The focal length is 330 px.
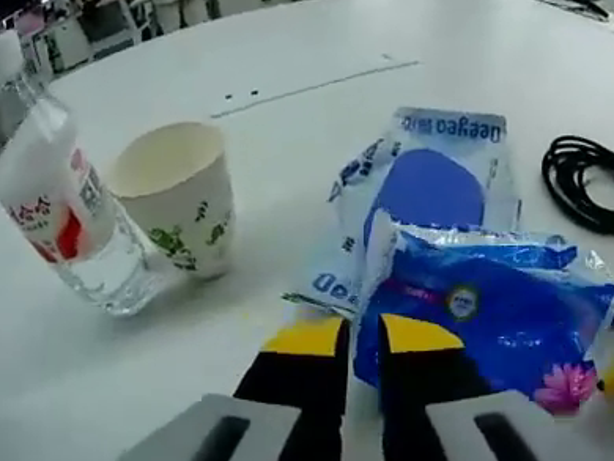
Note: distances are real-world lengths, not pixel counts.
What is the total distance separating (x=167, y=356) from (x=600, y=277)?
22.7 centimetres

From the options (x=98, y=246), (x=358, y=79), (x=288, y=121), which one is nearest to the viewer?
(x=98, y=246)

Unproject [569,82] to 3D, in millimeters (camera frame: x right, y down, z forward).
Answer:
(376, -202, 332)

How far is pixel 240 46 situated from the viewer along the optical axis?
52.8 centimetres

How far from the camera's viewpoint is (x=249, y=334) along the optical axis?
0.18 meters

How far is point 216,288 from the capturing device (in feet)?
0.67

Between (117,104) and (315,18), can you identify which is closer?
(117,104)

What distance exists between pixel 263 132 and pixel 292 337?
0.26 m

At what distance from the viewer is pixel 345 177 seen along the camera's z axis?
248 millimetres

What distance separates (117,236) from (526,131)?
356 millimetres

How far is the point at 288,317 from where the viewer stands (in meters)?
0.19

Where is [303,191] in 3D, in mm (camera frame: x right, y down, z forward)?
(-3, -30, 253)

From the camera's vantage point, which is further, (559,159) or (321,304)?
(559,159)

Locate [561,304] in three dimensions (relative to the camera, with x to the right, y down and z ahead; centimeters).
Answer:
(10.2, 3.6, 10.6)

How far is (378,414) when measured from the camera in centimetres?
14.3

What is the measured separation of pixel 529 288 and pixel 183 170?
18.1cm

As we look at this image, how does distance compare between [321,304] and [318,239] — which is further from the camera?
[318,239]

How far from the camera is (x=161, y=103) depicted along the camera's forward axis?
406 millimetres

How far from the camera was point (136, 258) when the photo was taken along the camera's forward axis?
0.19 metres

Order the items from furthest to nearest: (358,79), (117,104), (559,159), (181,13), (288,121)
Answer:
(181,13) → (117,104) → (358,79) → (288,121) → (559,159)

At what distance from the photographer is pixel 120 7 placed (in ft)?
5.37

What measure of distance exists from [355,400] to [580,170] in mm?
249
